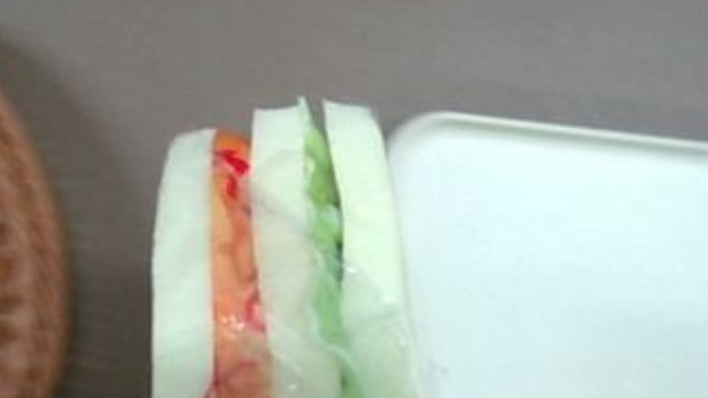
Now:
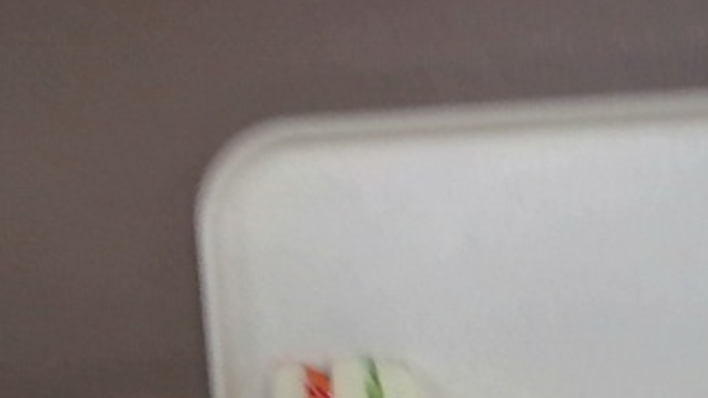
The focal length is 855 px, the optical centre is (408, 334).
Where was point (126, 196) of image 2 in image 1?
hidden
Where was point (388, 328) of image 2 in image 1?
[490, 265]
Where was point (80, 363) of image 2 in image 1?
hidden
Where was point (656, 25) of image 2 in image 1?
[701, 94]
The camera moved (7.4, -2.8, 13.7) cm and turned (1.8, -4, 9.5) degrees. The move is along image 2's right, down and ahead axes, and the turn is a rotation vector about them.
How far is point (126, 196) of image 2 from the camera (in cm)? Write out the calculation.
Match in image 1: hidden, so can't triangulate
Depth ≈ 29.8 cm
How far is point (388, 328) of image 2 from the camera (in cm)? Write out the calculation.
Match in image 1: (490, 265)
Lens distortion: small
Without the rotation = (490, 265) rotated by (-1.8, 4, -9.5) degrees = (540, 274)
Shift in x = 540 - 388 = 152 px
Pixels from centre = 540 - 408 = 132 px
Depth = (focal length × move right - pixels from centre × move ahead) / shift = (855 × 7.4 - 132 × 13.7) / 152 = (6327 - 1808.4) / 152 = 4518.6 / 152 = 29.7 cm
